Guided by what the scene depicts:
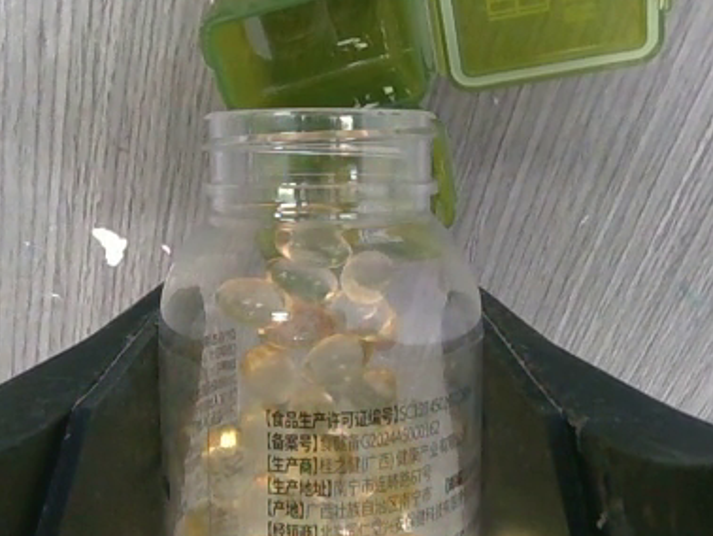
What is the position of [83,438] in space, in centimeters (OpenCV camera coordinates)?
(-3.0, 1.9, 8.3)

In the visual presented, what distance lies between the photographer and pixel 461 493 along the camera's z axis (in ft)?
0.362

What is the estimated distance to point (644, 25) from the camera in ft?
0.438

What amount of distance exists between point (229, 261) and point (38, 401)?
0.031 metres

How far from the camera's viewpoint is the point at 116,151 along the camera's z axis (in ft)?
0.520

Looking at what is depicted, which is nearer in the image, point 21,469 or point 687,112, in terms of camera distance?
point 21,469

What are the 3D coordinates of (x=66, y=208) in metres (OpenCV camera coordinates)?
(-0.065, -0.013, 0.164)

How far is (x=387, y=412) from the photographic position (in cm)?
10.0

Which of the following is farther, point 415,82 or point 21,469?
point 415,82

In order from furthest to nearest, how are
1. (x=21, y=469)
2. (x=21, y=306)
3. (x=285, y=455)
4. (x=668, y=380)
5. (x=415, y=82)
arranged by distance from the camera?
(x=668, y=380) > (x=21, y=306) > (x=415, y=82) > (x=285, y=455) > (x=21, y=469)

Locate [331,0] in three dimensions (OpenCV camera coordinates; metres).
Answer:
(-0.005, -0.048, 0.129)

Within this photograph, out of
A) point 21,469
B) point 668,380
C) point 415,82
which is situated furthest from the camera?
point 668,380

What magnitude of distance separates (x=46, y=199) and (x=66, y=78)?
2.9cm

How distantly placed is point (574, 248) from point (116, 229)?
118mm

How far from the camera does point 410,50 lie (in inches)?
5.34

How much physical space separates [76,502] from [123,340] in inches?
1.21

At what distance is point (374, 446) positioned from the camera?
0.100 metres

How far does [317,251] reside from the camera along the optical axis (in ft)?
0.337

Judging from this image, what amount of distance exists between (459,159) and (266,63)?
0.059 m

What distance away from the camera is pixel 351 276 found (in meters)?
0.102

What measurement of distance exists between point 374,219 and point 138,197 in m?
0.080

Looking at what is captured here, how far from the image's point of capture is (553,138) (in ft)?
0.586

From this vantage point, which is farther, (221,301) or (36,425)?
(221,301)
